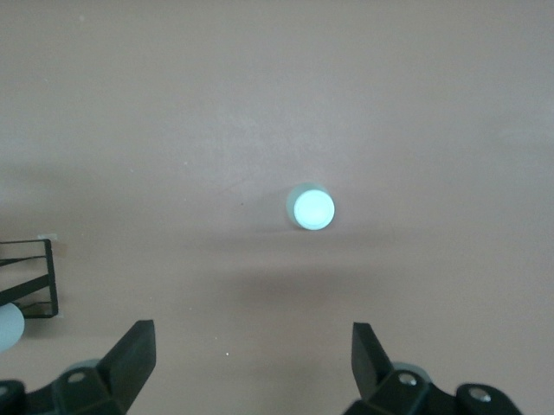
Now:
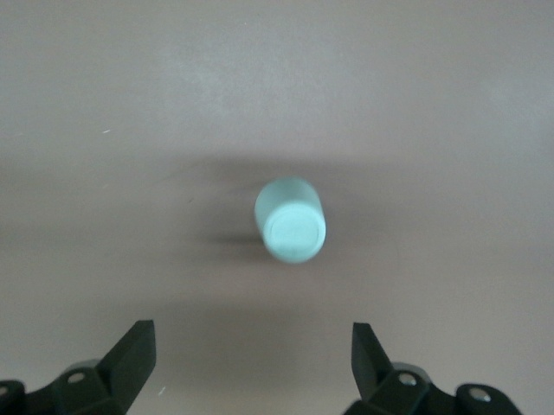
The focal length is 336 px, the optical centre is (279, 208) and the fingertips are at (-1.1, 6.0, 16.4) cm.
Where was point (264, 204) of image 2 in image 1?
[291, 198]
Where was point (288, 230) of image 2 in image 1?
[308, 207]
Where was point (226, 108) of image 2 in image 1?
[261, 141]
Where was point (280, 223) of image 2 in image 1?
[302, 203]
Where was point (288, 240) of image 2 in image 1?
[308, 214]
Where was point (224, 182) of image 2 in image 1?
[264, 189]
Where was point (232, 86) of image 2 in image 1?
[265, 126]
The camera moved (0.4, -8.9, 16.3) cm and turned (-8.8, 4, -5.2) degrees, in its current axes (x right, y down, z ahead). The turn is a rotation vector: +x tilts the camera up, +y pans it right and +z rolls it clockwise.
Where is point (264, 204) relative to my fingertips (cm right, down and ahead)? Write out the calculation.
Same point in image 1: (291, 198)
Lens distortion: small
Corrected for the turn = (291, 198) rotated by (8.8, -4, 5.2) degrees = (271, 146)
Disparity in y = 146 - 204 = -58 px
Pixels from centre = 146 - 208 = -62 px
Depth = (focal length · move down - pixels from centre · move ahead) / disparity = (336 · (-8.9) - (-62) · 16.3) / (-58) = (-2990.4 - (-1010.6)) / (-58) = -1979.8 / (-58) = 34.1 cm
Right of the camera = (x - centre x) · depth / focal length = (264 - 279) · 34.1 / 336 = -1.5 cm
Down from the camera = (y - centre y) · depth / focal length = (204 - 208) · 34.1 / 336 = -0.4 cm
Offset = (right, down, depth) - fingertips = (-1.5, -0.4, 34.1) - (-1.1, 6.0, 16.4) = (-0.4, -6.4, 17.7) cm
If I closed now, would that point be between the fingertips? no
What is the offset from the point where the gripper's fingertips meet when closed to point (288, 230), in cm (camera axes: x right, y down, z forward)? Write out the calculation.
Same point in image 1: (308, 207)
Lens distortion: small
Corrected for the turn = (308, 207) rotated by (8.8, -4, 5.2) degrees = (287, 157)
Disparity in y = 157 - 230 = -73 px
Pixels from centre = 157 - 208 = -51 px
Depth = (focal length · move down - pixels from centre · move ahead) / disparity = (336 · (-8.9) - (-51) · 16.3) / (-73) = (-2990.4 - (-831.3)) / (-73) = -2159.1 / (-73) = 29.6 cm
Right of the camera = (x - centre x) · depth / focal length = (288 - 279) · 29.6 / 336 = 0.8 cm
Down from the camera = (y - centre y) · depth / focal length = (230 - 208) · 29.6 / 336 = 1.9 cm
Offset = (right, down, depth) - fingertips = (0.8, 1.9, 29.6) - (-1.1, 6.0, 16.4) = (1.9, -4.1, 13.2) cm
If I closed now, would that point be between the fingertips? no
